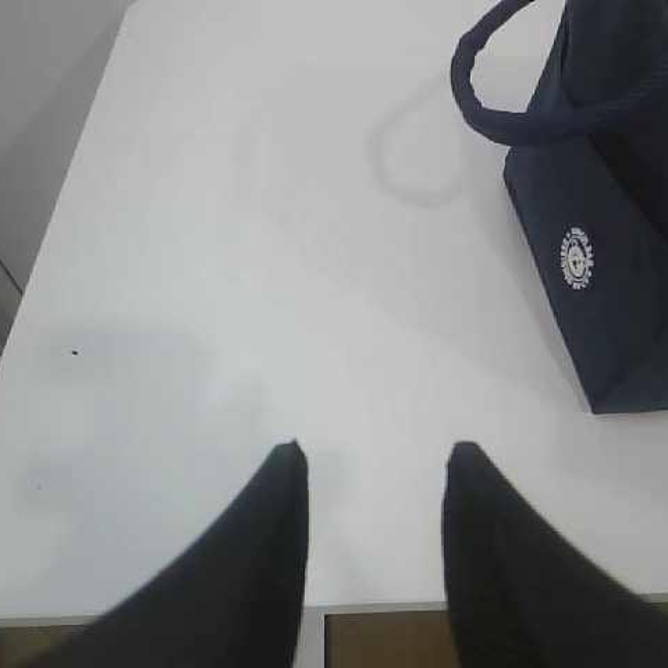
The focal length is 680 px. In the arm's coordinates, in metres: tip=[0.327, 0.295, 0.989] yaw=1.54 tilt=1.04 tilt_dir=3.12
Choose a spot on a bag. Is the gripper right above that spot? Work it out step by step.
Bag: at (656, 223)
Spot straight below the gripper: below the picture
Offset right in the picture ≈ 0.121 m
Offset up in the picture ≈ 0.168 m
Picture right, in the arm's axes = (cos(yaw), sin(yaw)) = (cos(1.54), sin(1.54)) = (0.031, 1.000)
Picture up, in the arm's axes = (-sin(yaw), cos(yaw)) = (-1.000, 0.031)
Move = offset right · picture right + offset up · picture up = 0.121 · (0.031, 1.000) + 0.168 · (-1.000, 0.031) = (-0.164, 0.126) m
Goal = tip + move = (0.327, 0.295) + (-0.164, 0.126) = (0.163, 0.421) m
Length of the move = √((-0.164)² + 0.126²) = 0.207 m
Lined up (within 0.02 m)? 0.207 ≥ 0.02, so no
